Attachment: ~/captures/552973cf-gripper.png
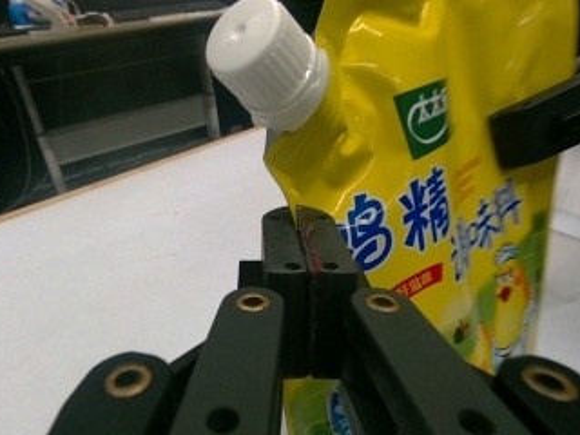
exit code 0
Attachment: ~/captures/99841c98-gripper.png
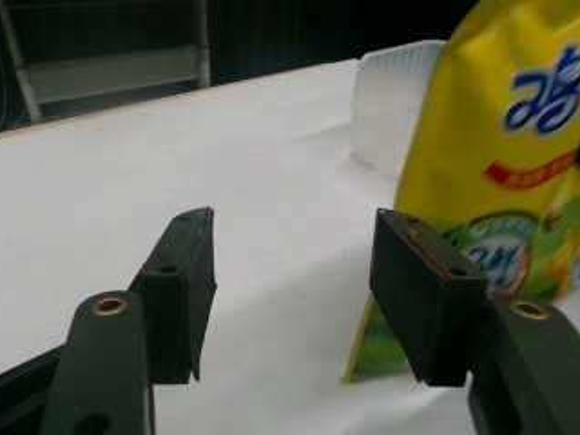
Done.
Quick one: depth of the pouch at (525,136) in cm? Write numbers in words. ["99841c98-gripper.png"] Thirteen centimetres
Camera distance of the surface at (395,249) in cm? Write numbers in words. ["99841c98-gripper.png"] Nine centimetres
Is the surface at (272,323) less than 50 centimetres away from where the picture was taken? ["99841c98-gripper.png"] Yes
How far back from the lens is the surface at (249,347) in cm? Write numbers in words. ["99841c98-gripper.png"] Twenty-one centimetres
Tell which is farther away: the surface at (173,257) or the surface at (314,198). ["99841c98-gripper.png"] The surface at (314,198)
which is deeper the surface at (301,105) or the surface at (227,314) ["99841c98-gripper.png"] The surface at (301,105)
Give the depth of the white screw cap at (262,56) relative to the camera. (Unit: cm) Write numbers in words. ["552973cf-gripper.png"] Nine centimetres
